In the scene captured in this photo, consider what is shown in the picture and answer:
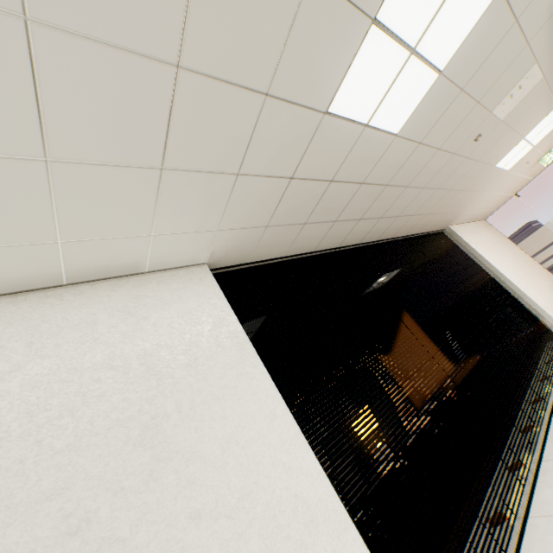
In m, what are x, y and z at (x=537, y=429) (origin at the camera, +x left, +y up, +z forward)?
(-3.03, -1.78, 3.21)

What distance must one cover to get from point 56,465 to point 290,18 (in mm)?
2332

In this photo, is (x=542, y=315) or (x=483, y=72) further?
(x=542, y=315)

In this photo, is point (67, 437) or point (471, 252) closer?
point (67, 437)

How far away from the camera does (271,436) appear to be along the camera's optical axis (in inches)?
68.1

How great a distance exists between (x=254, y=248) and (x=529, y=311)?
5.88 metres

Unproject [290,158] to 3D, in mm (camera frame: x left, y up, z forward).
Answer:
(-103, 854, 2002)

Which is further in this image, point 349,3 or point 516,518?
point 516,518

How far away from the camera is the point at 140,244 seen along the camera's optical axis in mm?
1870

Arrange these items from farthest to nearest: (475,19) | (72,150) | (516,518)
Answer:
(516,518) → (475,19) → (72,150)

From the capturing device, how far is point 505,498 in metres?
2.37

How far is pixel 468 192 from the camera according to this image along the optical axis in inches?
200

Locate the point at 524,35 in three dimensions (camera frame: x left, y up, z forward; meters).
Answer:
(-2.10, 2.04, 2.35)

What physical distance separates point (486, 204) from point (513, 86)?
455cm

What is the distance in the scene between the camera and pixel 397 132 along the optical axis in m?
2.46

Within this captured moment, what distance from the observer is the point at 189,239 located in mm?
2094

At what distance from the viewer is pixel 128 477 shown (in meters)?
1.33

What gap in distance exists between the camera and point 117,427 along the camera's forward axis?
4.73ft

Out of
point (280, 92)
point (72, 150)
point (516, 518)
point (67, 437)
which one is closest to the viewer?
point (72, 150)

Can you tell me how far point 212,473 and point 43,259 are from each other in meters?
1.52

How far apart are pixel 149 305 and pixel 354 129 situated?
2.02 metres

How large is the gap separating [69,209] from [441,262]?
5574mm

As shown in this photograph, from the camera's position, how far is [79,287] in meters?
1.84
